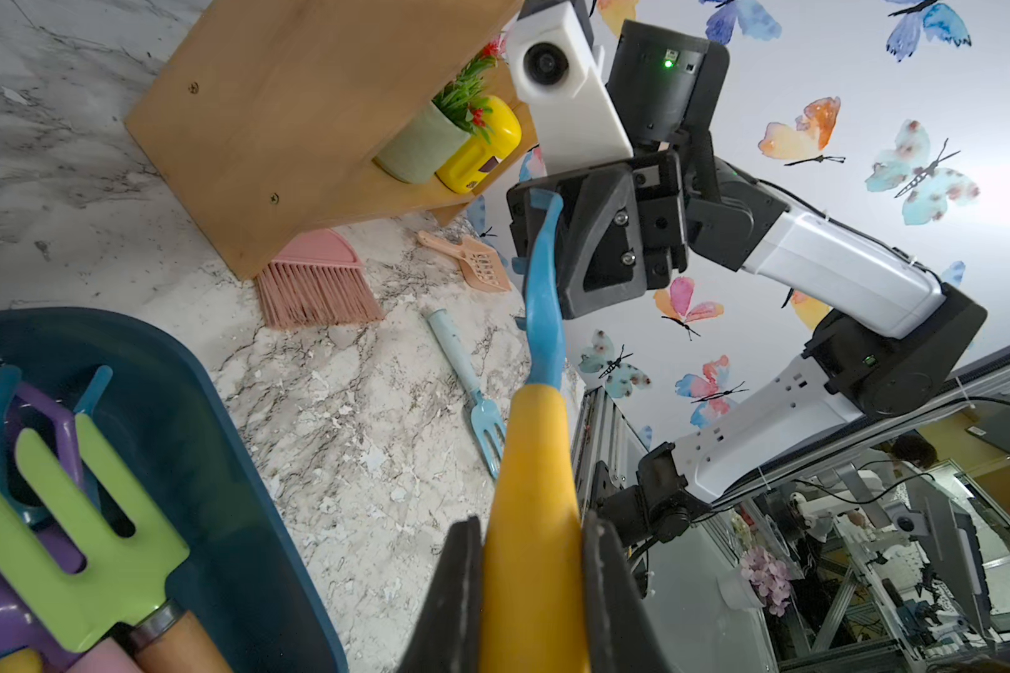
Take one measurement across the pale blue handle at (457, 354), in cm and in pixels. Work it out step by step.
Physical size: about 10.8 cm
Edge pixels: (435, 311), (477, 394)
Apparent size = sqrt((477 - 435)^2 + (394 - 311)^2) = 93 px
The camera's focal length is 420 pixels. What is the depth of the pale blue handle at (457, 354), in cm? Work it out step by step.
Depth = focal length * physical size / apparent size = 420 * 10.8 / 93 = 48.8 cm
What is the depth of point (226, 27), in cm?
30.6
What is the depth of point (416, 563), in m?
0.348
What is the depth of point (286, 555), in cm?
21.7
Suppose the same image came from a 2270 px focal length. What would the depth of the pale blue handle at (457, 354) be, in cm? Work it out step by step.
Depth = focal length * physical size / apparent size = 2270 * 10.8 / 93 = 263.6 cm
